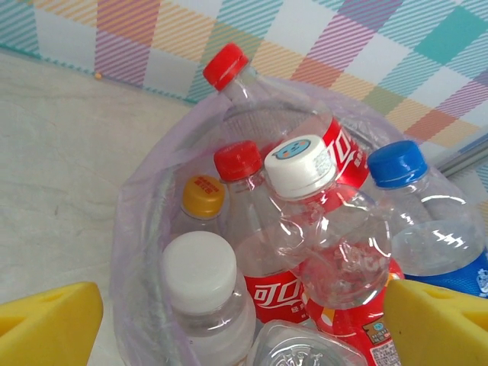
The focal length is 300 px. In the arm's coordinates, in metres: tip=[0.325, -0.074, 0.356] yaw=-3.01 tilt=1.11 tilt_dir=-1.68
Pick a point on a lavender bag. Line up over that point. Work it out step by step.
Lavender bag: at (145, 206)
Where the gripper would land: (186, 327)
Gap right in the image ≈ -0.028 m
Gap up in the image ≈ 0.057 m
Image right, in the arm's axes = (cos(yaw), sin(yaw)) = (cos(-3.01), sin(-3.01)) = (-0.991, -0.131)
Image up, in the arm's axes = (-sin(yaw), cos(yaw)) = (0.131, -0.991)
Move = gap right × image right + gap up × image up = -0.028 × (-0.991, -0.131) + 0.057 × (0.131, -0.991) = (0.035, -0.053) m
Goal = tip + move = (0.325, -0.074) + (0.035, -0.053) = (0.360, -0.127) m
Length of the move = √(0.035² + (-0.053)²) = 0.064 m
Lined up already (within 0.02 m)? 0.064 ≥ 0.02, so no
